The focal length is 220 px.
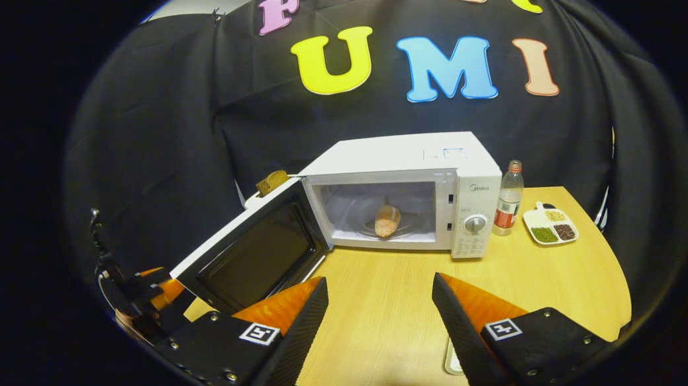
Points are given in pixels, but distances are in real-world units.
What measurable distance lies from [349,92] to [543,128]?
0.726 metres

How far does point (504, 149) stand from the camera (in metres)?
0.565

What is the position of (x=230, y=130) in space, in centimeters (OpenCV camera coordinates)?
(-55.6, -32.9, 86.6)

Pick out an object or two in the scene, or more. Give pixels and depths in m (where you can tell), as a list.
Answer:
- microwave (415, 153): 0.419 m
- small wooden table (548, 279)

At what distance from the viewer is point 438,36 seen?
1.538ft

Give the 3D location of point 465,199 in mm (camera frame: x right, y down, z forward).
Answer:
(206, 14, 317)

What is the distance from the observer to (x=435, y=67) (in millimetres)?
533

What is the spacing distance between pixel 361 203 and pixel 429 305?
395mm

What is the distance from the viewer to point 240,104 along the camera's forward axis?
80.0cm

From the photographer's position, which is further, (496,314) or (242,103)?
(242,103)

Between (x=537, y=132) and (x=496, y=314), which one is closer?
(x=496, y=314)

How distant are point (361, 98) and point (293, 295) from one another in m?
0.716

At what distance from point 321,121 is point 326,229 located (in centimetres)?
47.4

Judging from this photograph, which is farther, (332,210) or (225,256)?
(332,210)

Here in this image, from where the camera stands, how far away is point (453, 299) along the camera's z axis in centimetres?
9.5

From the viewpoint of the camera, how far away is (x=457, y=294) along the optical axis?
0.098 meters

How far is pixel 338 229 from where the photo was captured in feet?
1.804

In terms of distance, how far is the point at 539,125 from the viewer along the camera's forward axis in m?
0.463
